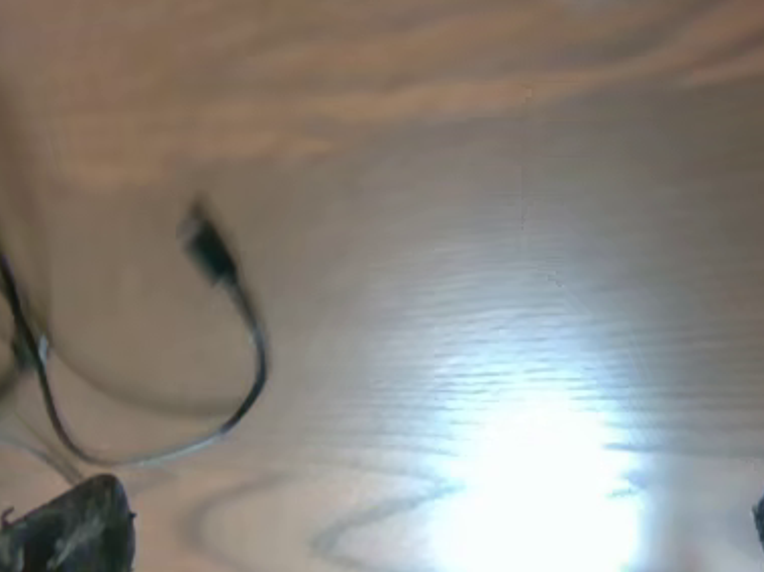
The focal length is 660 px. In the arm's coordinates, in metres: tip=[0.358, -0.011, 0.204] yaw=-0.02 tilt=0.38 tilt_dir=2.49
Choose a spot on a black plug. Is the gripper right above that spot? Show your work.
Black plug: pixel (199, 231)
Going straight down, the gripper lands at: (578, 270)
Error right in the image ≈ -0.204 m
Error up in the image ≈ 0.010 m
Image right, in the arm's axes = (cos(yaw), sin(yaw)) = (cos(-0.02), sin(-0.02)) = (1.000, -0.020)
Image up, in the arm's axes = (-sin(yaw), cos(yaw)) = (0.020, 1.000)
Move = error right × image right + error up × image up = -0.204 × (1.000, -0.020) + 0.010 × (0.020, 1.000) = (-0.204, 0.014) m
New position = tip + move = (0.358, -0.011) + (-0.204, 0.014) = (0.154, 0.003) m
Distance to move = √((-0.204)² + 0.014²) = 0.204 m
Lined up (within 0.02 m)? 0.204 ≥ 0.02, so no
